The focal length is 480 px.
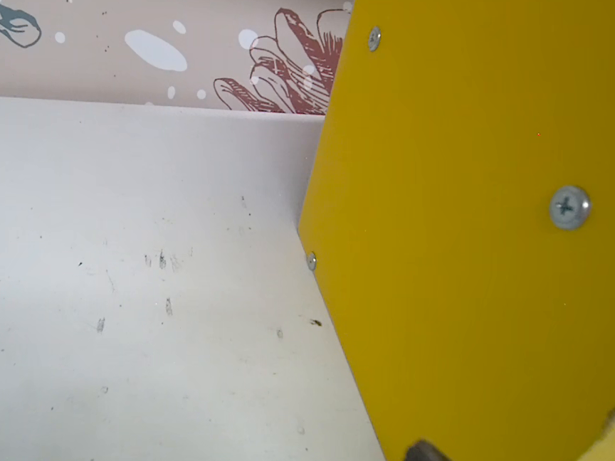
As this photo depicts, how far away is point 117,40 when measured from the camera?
0.424m

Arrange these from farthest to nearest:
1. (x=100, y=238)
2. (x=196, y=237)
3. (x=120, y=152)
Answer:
1. (x=120, y=152)
2. (x=196, y=237)
3. (x=100, y=238)

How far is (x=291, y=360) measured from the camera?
0.266 meters

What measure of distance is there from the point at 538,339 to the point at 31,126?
0.392 metres

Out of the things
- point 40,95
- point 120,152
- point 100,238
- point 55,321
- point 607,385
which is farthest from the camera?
point 40,95

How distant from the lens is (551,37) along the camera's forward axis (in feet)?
0.498

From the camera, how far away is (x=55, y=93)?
0.433 m

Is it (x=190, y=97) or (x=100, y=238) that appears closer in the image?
(x=100, y=238)

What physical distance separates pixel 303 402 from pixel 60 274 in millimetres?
152

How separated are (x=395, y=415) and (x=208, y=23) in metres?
0.356

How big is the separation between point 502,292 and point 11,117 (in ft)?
1.323

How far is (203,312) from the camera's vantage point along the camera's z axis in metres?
0.274

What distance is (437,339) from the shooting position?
203mm

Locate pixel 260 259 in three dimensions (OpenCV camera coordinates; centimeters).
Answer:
(-3.3, 1.7, 32.0)

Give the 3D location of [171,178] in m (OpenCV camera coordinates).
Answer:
(-0.107, -0.038, 0.366)

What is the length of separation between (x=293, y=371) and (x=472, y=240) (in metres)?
0.118

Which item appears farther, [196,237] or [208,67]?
[208,67]

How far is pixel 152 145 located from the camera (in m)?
0.397

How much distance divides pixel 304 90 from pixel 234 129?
0.098 metres

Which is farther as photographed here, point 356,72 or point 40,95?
point 40,95

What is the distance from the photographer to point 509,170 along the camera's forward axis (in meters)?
0.168

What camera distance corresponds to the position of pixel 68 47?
414 mm

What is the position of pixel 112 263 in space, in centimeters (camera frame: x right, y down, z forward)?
(-12.1, 2.0, 28.2)
